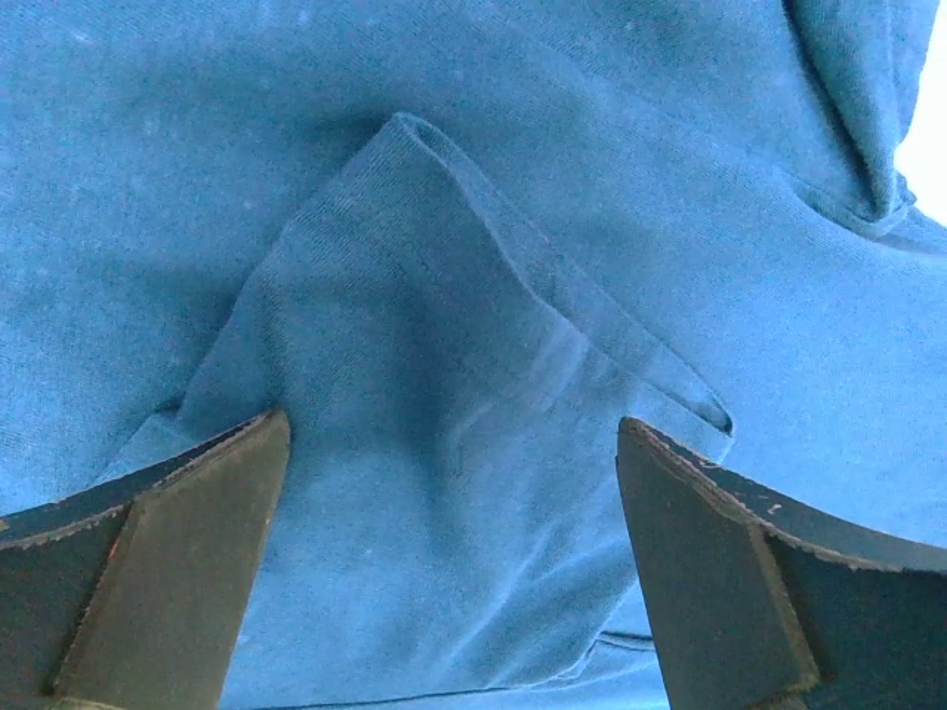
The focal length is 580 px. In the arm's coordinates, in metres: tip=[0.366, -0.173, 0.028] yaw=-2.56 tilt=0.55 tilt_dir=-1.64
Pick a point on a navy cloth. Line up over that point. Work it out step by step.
Navy cloth: at (471, 232)
Going straight down, the gripper lands at: (437, 408)
Error right in the picture ≈ 0.009 m
Error up in the picture ≈ 0.047 m
Picture right, in the arm's axes = (cos(yaw), sin(yaw)) = (cos(-2.56), sin(-2.56)) = (-0.836, -0.549)
Picture up, in the arm's axes = (-sin(yaw), cos(yaw)) = (0.549, -0.836)
Move = error right * picture right + error up * picture up = 0.009 * (-0.836, -0.549) + 0.047 * (0.549, -0.836) = (0.018, -0.044) m
Target = tip + move = (0.366, -0.173) + (0.018, -0.044) = (0.384, -0.217) m
Length of the move = sqrt(0.018^2 + (-0.044)^2) = 0.048 m
Already lined up (within 0.02 m)? 0.048 >= 0.02, so no
